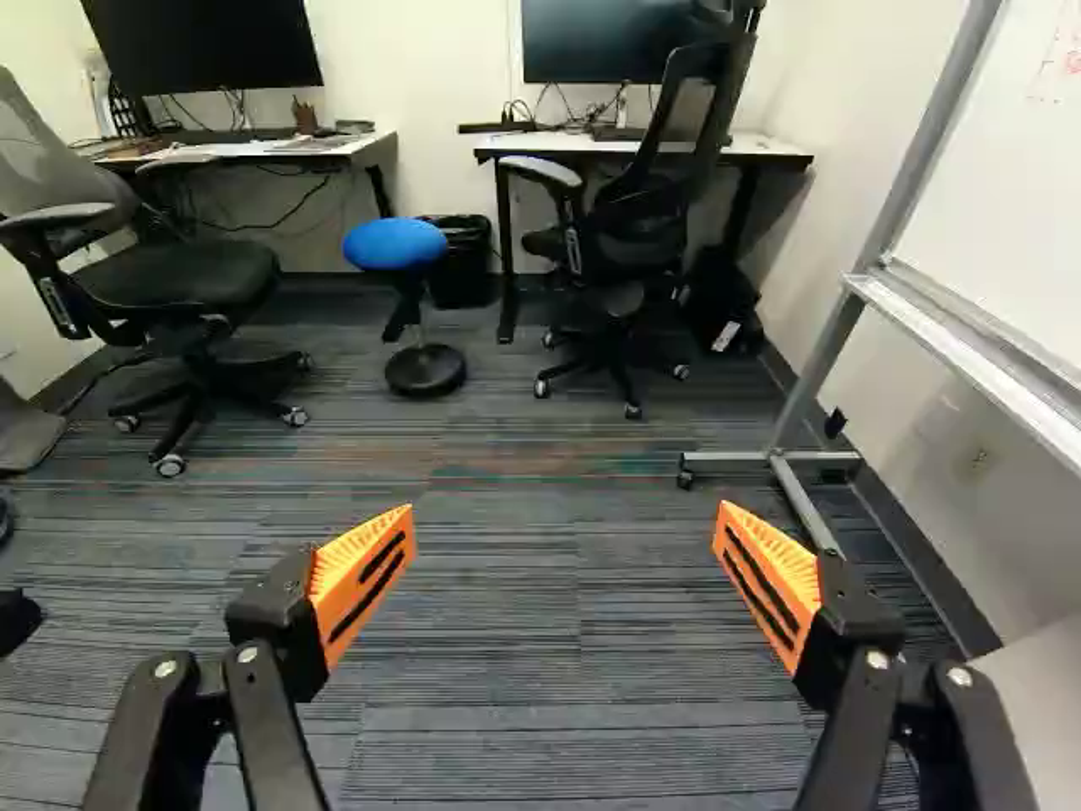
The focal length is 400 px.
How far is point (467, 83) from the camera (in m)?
1.736
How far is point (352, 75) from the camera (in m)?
1.710
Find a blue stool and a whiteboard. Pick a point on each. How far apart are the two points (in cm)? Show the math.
Blue stool: pixel (399, 245), depth ~ 119.7 cm
Whiteboard: pixel (992, 232), depth ~ 59.7 cm
Difference in the image plane ~ 116.1 cm
Depth difference = 119.7 - 59.7 = 60.0 cm
Distance = sqrt(difference in the image plane**2 + depth difference**2) = sqrt(116.1**2 + 60.0**2) = 130.7 cm
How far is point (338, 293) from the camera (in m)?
2.327
